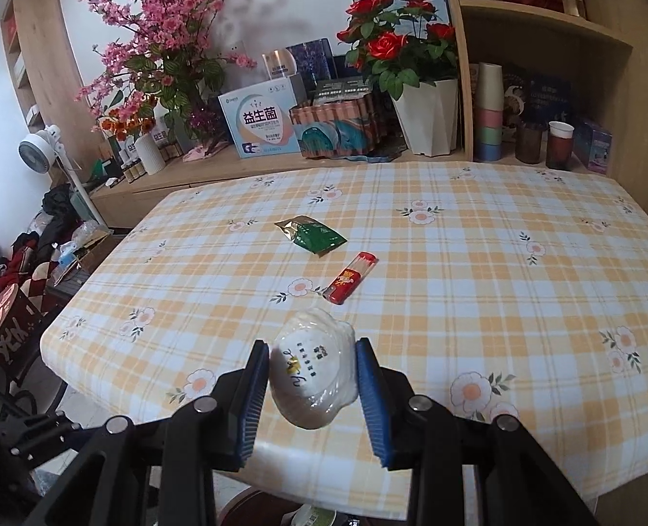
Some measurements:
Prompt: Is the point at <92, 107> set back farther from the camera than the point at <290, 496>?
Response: Yes.

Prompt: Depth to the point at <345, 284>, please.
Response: The point at <345, 284> is at a depth of 0.338 metres.

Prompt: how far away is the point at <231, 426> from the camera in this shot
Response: The camera is separated from the point at <231, 426> by 0.070 metres.

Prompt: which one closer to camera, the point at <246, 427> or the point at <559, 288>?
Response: Depth-wise, of the point at <246, 427> and the point at <559, 288>, the nearer is the point at <246, 427>.

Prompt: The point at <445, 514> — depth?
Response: In this image, the depth of the point at <445, 514> is roughly 0.039 metres.

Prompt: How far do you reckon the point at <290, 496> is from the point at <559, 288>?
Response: distance from the point at <290, 496> to the point at <559, 288> is roughly 0.358 metres

